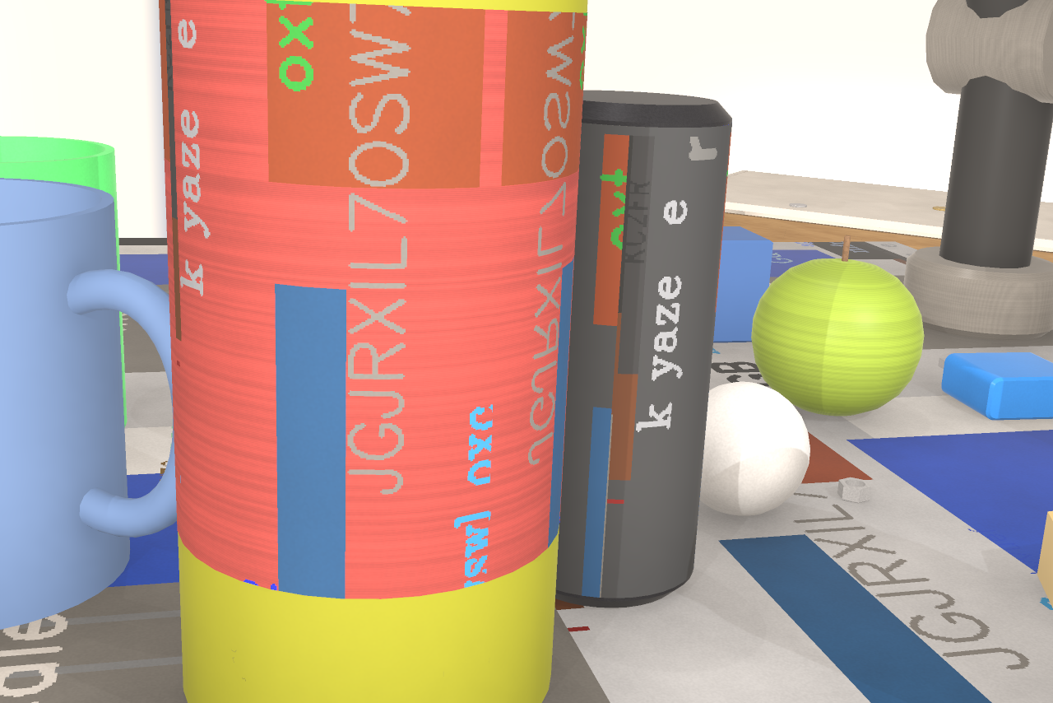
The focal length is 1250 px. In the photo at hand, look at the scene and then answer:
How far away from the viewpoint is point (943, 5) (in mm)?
636

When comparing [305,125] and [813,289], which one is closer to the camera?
[305,125]

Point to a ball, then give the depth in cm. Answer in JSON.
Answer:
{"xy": [752, 449], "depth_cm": 38.0}

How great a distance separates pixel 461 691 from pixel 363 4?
14.1cm

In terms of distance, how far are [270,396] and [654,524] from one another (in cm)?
12.6

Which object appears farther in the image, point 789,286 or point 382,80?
point 789,286

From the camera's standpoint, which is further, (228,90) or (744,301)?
(744,301)

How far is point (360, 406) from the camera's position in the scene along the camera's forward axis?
24.0cm

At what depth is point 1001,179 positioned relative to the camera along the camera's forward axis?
632 millimetres

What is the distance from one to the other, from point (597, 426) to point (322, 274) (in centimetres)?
10.9

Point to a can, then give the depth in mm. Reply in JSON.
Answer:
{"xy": [640, 343], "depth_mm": 314}

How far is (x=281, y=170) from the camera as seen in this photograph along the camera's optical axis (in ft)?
0.75

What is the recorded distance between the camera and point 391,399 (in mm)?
240

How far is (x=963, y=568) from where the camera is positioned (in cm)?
37.2

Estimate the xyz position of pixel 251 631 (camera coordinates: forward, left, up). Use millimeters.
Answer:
(258, 57, -58)

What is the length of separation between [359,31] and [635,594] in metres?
0.18

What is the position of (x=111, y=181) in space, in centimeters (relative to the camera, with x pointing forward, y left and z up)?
(43.1, 14.3, 5.9)

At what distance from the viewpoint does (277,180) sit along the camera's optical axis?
0.754 ft

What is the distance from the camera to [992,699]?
0.30 m
